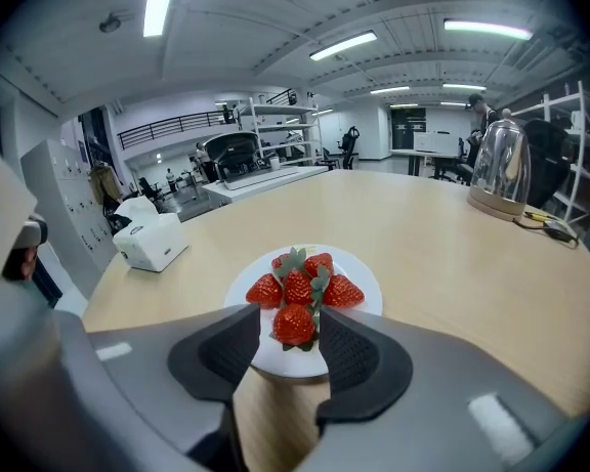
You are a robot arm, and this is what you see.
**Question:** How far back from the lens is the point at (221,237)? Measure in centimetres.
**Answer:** 29.8 cm

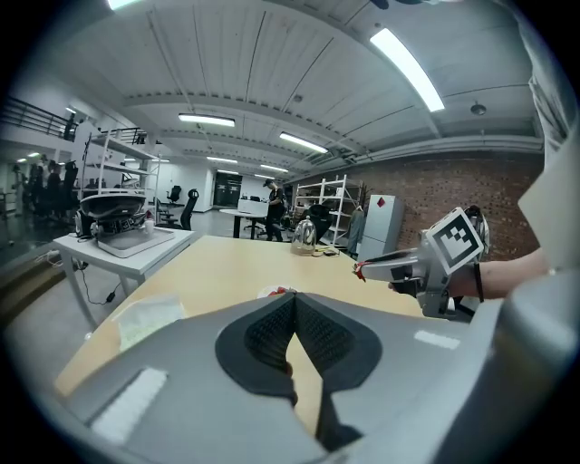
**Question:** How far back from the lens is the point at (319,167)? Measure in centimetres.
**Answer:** 475.9 cm

